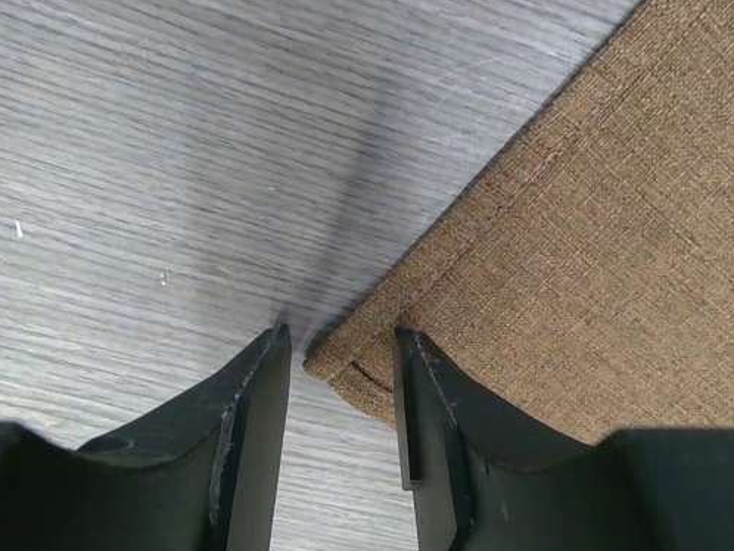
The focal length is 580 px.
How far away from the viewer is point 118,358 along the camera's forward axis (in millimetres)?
151

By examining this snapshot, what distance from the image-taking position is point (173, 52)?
0.118 meters

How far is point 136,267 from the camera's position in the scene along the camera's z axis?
13.9 cm

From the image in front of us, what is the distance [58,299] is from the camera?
14.2 centimetres

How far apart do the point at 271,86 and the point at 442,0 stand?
39 millimetres

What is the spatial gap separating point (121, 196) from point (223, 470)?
80mm

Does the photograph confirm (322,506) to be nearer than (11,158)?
No

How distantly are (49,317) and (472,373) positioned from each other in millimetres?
112

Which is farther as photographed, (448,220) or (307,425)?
(307,425)

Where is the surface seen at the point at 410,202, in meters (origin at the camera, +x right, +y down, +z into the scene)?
(0.010, -0.017, 0.135)

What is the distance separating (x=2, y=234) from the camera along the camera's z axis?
133mm

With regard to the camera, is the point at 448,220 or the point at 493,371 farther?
the point at 493,371

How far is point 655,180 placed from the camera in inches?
5.35

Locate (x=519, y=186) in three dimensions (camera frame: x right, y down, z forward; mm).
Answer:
(35, -21, 134)

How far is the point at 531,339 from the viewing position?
0.506 feet

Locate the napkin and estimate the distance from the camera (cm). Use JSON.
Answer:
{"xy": [618, 204], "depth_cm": 13.8}

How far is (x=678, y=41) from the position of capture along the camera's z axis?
12.2 centimetres

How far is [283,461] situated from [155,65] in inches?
4.46
